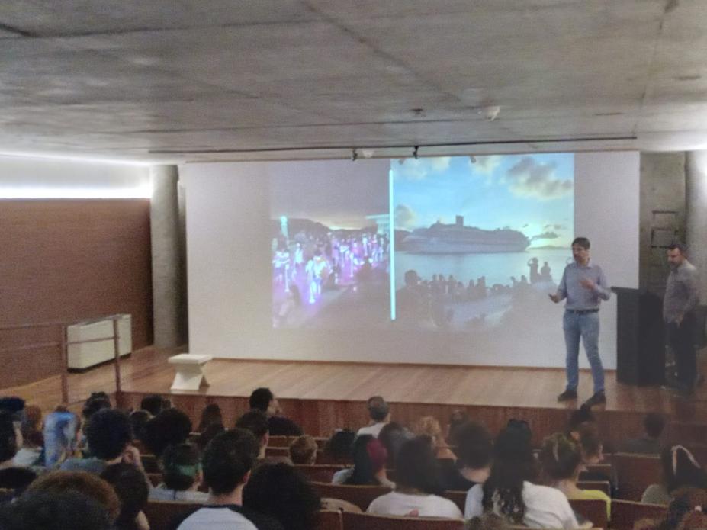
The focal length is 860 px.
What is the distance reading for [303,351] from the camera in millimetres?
10305

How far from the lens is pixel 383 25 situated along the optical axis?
9.96 ft

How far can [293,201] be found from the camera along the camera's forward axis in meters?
10.3

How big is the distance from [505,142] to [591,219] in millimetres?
1637

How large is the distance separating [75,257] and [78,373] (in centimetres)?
138

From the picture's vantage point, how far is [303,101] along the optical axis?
5094 mm

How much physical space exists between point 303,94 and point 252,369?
5651mm

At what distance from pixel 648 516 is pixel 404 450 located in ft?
3.33

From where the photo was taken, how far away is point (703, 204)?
31.3 ft

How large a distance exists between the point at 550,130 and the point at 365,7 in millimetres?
4827

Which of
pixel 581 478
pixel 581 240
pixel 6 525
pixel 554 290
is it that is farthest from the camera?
pixel 554 290

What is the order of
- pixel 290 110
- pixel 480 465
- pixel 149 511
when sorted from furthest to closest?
pixel 290 110, pixel 480 465, pixel 149 511

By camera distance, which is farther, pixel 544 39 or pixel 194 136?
pixel 194 136

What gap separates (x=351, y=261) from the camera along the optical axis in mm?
10172

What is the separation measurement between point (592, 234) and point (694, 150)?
180cm

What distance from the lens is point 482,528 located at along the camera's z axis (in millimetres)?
2510

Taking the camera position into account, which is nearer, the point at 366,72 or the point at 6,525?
the point at 6,525

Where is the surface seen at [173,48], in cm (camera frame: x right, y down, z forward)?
(-71, -86, 340)

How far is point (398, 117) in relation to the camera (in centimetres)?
603

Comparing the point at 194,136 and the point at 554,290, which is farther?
the point at 554,290

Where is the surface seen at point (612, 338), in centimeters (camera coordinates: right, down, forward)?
(277, 78, 919)

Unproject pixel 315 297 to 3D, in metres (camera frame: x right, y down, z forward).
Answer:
(-0.46, 0.39, 10.34)

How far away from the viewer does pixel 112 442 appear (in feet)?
11.7
